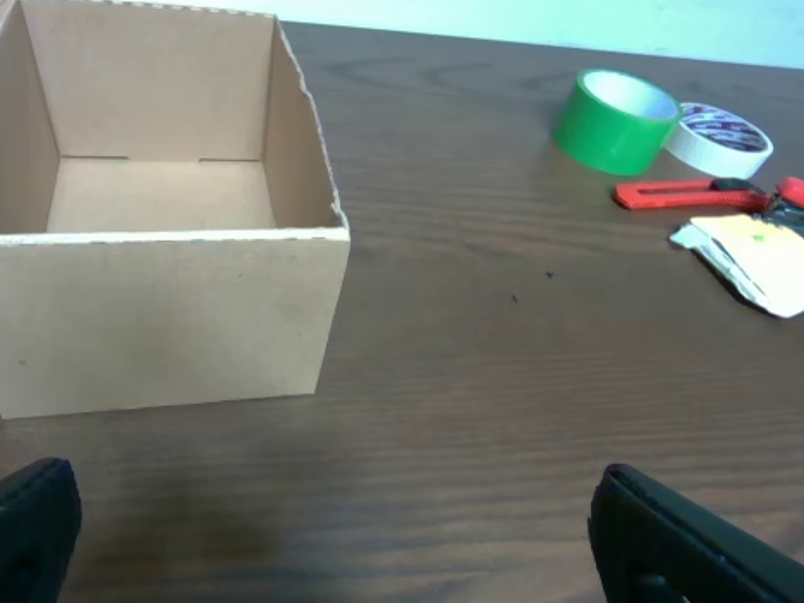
Query: How far apart are the fingertips and the box at (x=66, y=141), in cm? Tell me briefly.
Result: 32.2cm away.
Query: Before grasping the green tape roll at (x=621, y=119), what lateral and vertical alignment move is needed, in cm? Tell me briefly.
Result: 22.0cm right and 0.6cm up, then it's aligned.
Query: how far do the fingers have to go forward to get to the green tape roll at (x=621, y=119)
I need it in cm. Tell me briefly.
Result: 36.9cm forward.
